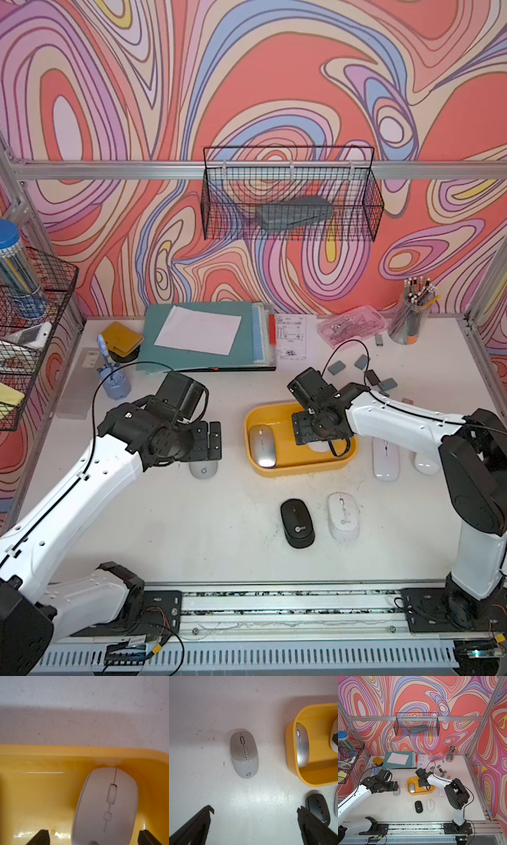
- Image vertical correction to aim the jaws at the white mouse at (106, 811): Up.
- the white mouse at (106, 811) lateral offset from jaws: Right: 0.6 cm.
- distance camera to the white mouse at (106, 811): 8.9 cm.
